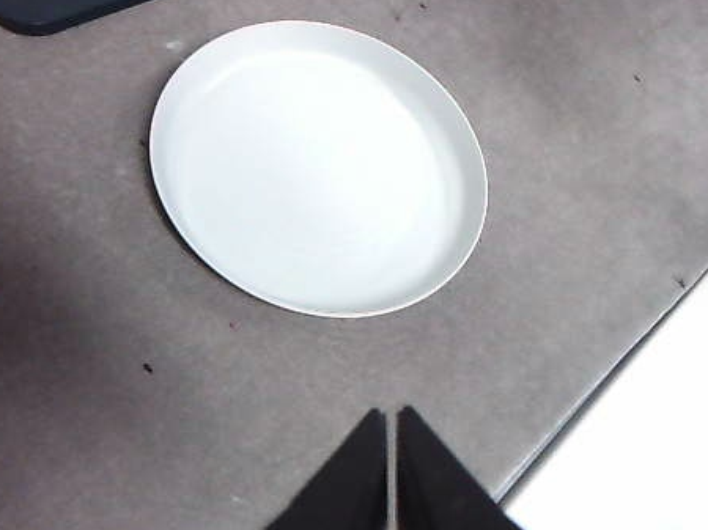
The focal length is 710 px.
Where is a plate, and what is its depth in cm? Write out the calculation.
Location: (320, 169)
Edge pixels: (163, 91), (474, 246)
Size in pixels = sqrt((474 - 163)^2 + (246 - 91)^2) = 347 px
Real size ≈ 18.6 cm
Distance from the camera = focal length * real size / size in pixels = 710 * 18.6 / 347 = 38.1 cm
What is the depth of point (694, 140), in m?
0.512
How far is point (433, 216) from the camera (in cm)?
41.0
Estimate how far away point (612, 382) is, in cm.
40.5
